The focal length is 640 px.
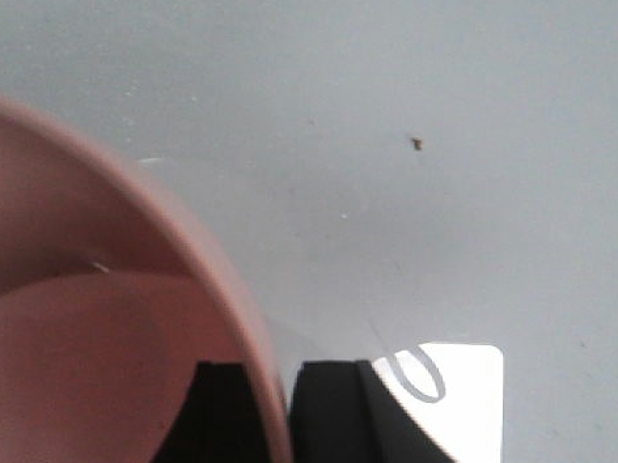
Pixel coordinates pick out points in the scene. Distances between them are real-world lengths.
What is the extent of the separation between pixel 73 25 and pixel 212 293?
95 mm

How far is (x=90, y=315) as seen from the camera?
0.528ft

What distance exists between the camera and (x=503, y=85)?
20.4cm

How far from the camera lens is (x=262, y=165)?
19.9cm

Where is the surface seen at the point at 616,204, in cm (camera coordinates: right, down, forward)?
(9.4, -0.8, 20.5)

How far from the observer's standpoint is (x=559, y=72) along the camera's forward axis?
0.670ft

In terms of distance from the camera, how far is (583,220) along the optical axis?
205 mm

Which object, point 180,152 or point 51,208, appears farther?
point 180,152

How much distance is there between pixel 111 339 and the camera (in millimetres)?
161

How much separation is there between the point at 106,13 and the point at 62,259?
85mm

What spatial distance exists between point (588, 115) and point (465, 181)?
42 mm

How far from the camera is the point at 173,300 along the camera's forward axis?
16.3 cm

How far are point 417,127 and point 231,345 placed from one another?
89 mm

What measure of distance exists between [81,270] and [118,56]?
0.074 metres

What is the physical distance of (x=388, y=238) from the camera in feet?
0.666

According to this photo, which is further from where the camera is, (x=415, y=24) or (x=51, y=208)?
(x=415, y=24)

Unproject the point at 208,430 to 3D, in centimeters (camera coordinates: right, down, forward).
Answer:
(-1.4, 2.8, 8.9)

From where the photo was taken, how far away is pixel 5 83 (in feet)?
0.657

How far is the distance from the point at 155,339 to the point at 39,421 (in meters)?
0.035

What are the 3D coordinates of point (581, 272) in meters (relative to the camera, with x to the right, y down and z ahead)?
(0.084, 0.013, 0.206)

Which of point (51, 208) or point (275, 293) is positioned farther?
point (275, 293)
